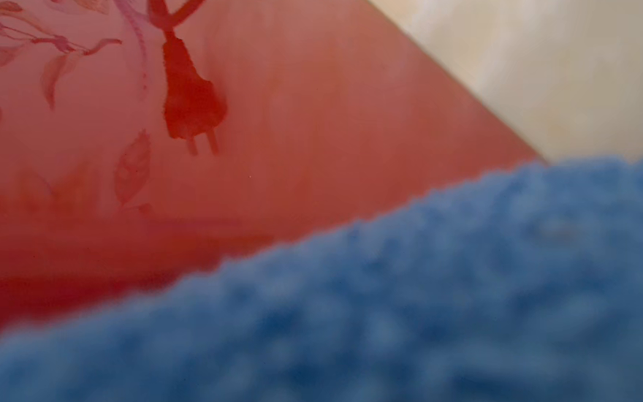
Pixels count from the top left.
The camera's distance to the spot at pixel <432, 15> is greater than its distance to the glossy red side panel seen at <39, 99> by 2.5in.
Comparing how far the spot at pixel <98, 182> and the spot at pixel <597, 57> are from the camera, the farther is the spot at pixel <597, 57>.
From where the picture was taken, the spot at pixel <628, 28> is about 3.9in away.
